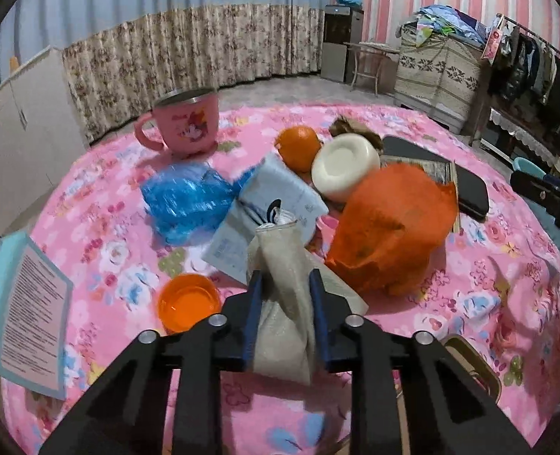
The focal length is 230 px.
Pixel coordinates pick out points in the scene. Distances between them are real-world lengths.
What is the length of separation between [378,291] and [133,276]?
0.175m

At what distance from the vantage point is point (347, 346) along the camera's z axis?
67 mm

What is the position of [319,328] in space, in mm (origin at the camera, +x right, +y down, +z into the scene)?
(14, 36, 77)

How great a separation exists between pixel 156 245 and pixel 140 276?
3.0 centimetres

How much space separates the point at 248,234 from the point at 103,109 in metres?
2.144

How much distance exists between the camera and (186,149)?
238mm

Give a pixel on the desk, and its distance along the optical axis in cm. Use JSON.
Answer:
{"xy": [473, 300], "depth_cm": 12.2}

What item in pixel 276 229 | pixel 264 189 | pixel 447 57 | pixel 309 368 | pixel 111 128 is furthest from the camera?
pixel 111 128

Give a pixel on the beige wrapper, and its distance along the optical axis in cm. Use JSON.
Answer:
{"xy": [281, 281], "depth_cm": 10.4}

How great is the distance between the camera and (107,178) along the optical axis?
23.4cm

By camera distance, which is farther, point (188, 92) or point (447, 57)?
point (447, 57)

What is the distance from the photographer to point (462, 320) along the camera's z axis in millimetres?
114

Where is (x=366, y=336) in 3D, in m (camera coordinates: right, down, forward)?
(0.028, 0.036, 0.067)

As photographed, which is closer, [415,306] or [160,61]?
[415,306]

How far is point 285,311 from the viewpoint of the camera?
10.1 cm

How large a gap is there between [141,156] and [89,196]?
0.294ft

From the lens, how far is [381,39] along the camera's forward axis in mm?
1823

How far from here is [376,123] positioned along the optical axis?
1.038 ft

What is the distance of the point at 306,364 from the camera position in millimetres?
89
